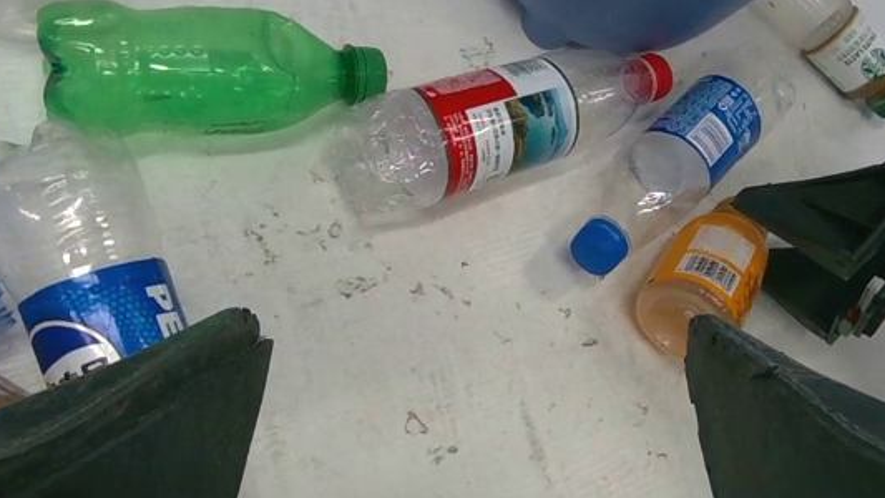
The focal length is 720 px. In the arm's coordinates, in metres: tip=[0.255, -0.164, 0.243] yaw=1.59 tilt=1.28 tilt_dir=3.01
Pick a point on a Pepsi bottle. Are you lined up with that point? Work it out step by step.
Pepsi bottle: pixel (85, 286)
Spot straight below the gripper: (269, 429)
Gap right in the picture ≈ -0.085 m
Gap up in the picture ≈ 0.044 m
Picture right, in the arm's axes = (cos(yaw), sin(yaw)) = (cos(1.59), sin(1.59)) = (-0.019, 1.000)
Picture up, in the arm's axes = (-sin(yaw), cos(yaw)) = (-1.000, -0.019)
Move = gap right × picture right + gap up × picture up = -0.085 × (-0.019, 1.000) + 0.044 × (-1.000, -0.019) = (-0.042, -0.086) m
New position = tip + move = (0.255, -0.164) + (-0.042, -0.086) = (0.213, -0.250) m
Distance to move = √((-0.042)² + (-0.086)²) = 0.096 m
Lined up (within 0.02 m)? 0.096 ≥ 0.02, so no
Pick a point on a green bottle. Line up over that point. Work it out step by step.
Green bottle: pixel (195, 67)
Spot straight below the gripper: (269, 429)
Gap right in the picture ≈ -0.061 m
Gap up in the picture ≈ 0.151 m
Picture right, in the arm's axes = (cos(yaw), sin(yaw)) = (cos(1.59), sin(1.59)) = (-0.019, 1.000)
Picture up, in the arm's axes = (-sin(yaw), cos(yaw)) = (-1.000, -0.019)
Move = gap right × picture right + gap up × picture up = -0.061 × (-0.019, 1.000) + 0.151 × (-1.000, -0.019) = (-0.150, -0.064) m
New position = tip + move = (0.255, -0.164) + (-0.150, -0.064) = (0.105, -0.228) m
Distance to move = √((-0.150)² + (-0.064)²) = 0.163 m
Lined up already (within 0.02 m)? 0.163 ≥ 0.02, so no
